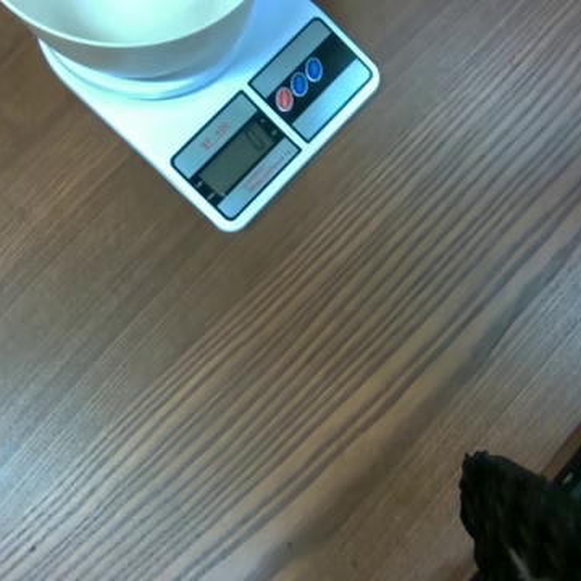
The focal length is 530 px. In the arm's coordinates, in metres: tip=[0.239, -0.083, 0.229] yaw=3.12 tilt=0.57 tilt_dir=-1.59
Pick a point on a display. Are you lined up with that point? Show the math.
Display: at (250, 144)
Spot straight below the gripper: (229, 387)
Offset right in the picture ≈ 0.012 m
Offset up in the picture ≈ 0.153 m
Picture right, in the arm's axes = (cos(yaw), sin(yaw)) = (cos(3.12), sin(3.12)) = (-1.000, 0.022)
Picture up, in the arm's axes = (-sin(yaw), cos(yaw)) = (-0.022, -1.000)
Move = offset right * picture right + offset up * picture up = 0.012 * (-1.000, 0.022) + 0.153 * (-0.022, -1.000) = (-0.015, -0.153) m
Target = tip + move = (0.239, -0.083) + (-0.015, -0.153) = (0.224, -0.236) m
Distance to move = sqrt((-0.015)^2 + (-0.153)^2) = 0.154 m
Lined up (within 0.02 m)? 0.154 >= 0.02, so no
